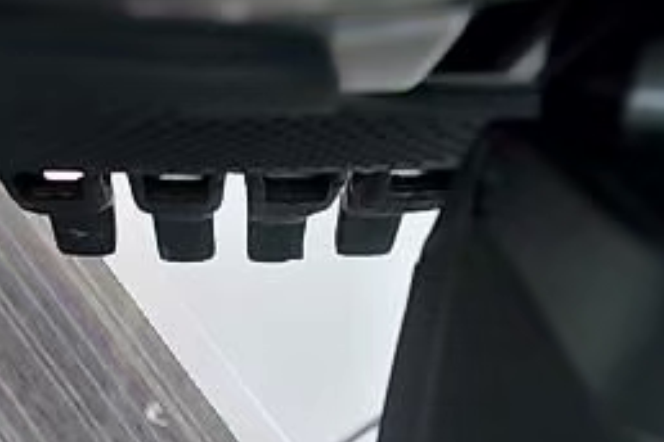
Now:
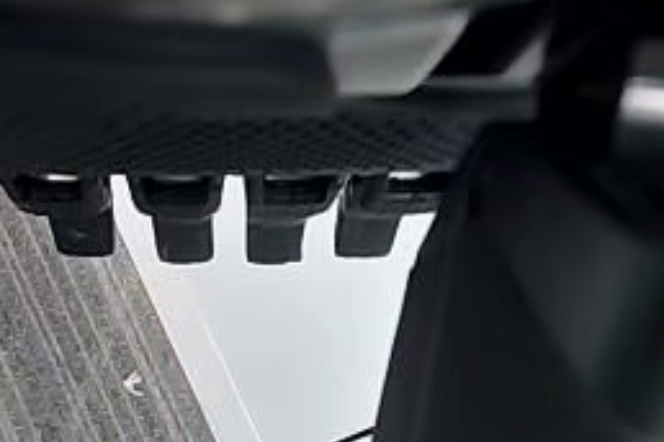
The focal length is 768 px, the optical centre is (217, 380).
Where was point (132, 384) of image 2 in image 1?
[154, 414]
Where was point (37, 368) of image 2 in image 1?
[59, 418]
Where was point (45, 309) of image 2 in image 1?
[55, 359]
